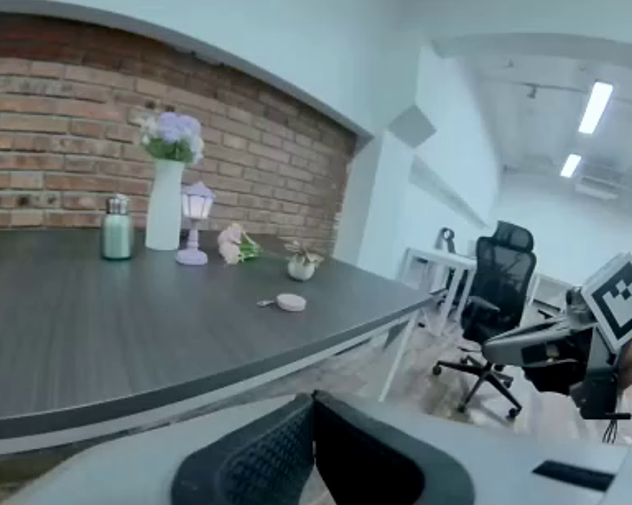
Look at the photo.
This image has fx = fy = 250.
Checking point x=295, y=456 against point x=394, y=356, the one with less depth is point x=295, y=456.
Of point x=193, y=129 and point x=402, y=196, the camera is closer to point x=193, y=129.
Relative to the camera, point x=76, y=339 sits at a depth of one hundred ninety-one millimetres.
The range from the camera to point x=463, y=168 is two thousand six hundred fifty-one millimetres.
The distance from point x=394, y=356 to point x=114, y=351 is six hundred ninety millimetres.
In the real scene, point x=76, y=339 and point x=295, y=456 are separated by two hundred seventy-three millimetres, point to point.
